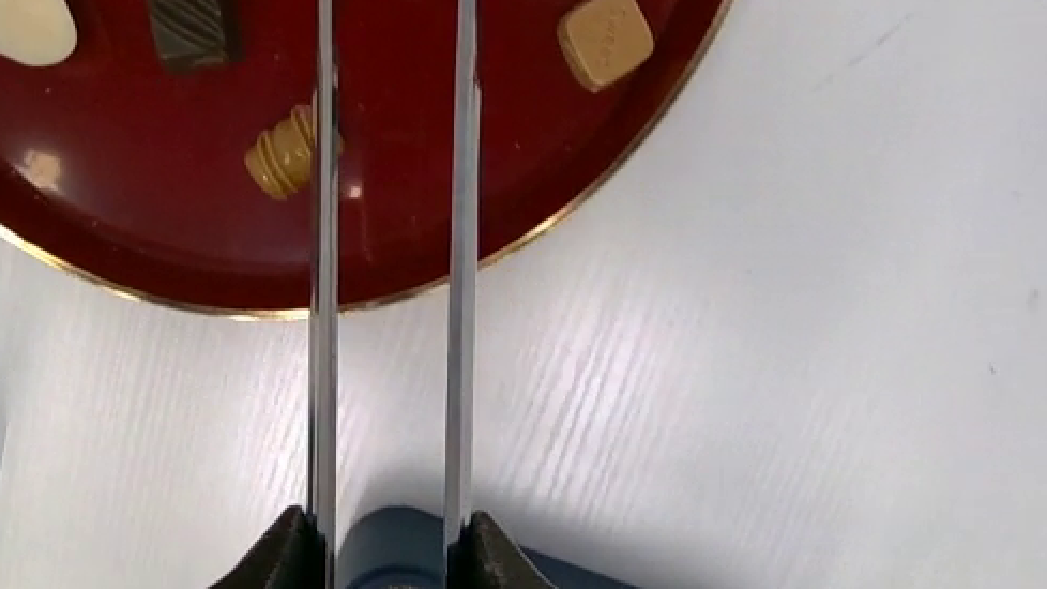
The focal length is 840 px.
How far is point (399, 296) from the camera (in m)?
0.27
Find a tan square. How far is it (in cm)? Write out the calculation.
Position in the image: (602, 35)
Endpoints: (568, 60), (643, 15)
Apparent size = √((643 − 568)² + (60 − 15)²) = 87 px
Physical size ≈ 2.7 cm
Distance from the camera = focal length × physical size ÷ apparent size = 840 × 2.7 ÷ 87 = 26.1 cm
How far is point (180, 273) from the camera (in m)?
0.28
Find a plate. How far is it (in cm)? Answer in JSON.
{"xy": [97, 159], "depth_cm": 28.1}
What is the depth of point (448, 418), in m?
0.31
